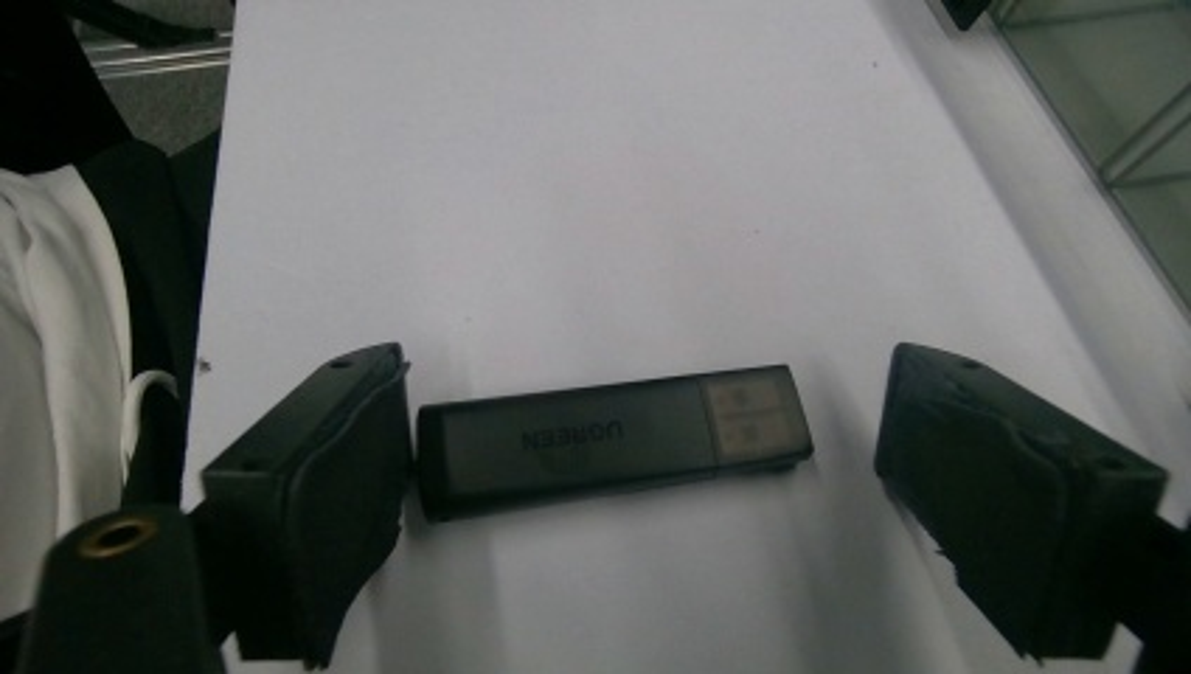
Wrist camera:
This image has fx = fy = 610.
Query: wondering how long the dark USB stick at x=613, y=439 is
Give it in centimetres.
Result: 6.2
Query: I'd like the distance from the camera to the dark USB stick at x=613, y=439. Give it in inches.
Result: 3.8
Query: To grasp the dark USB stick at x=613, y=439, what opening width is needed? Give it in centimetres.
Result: 1.6
